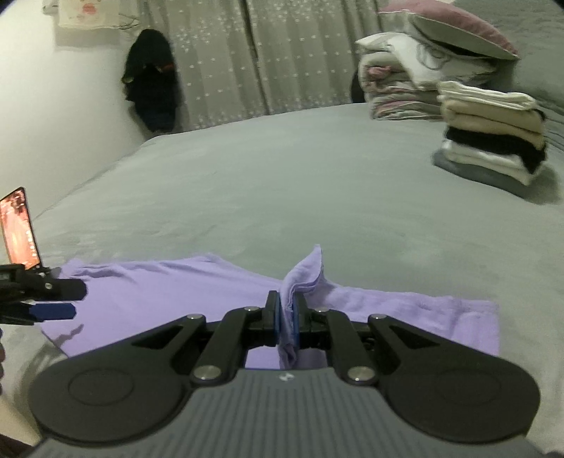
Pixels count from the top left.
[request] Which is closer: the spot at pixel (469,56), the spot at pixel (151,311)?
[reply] the spot at pixel (151,311)
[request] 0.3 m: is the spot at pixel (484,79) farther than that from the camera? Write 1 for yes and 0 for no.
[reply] 1
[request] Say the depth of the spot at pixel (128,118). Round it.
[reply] 1.89 m
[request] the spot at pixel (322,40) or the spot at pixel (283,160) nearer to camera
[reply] the spot at pixel (283,160)
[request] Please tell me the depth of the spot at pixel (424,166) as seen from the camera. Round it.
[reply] 0.44 m
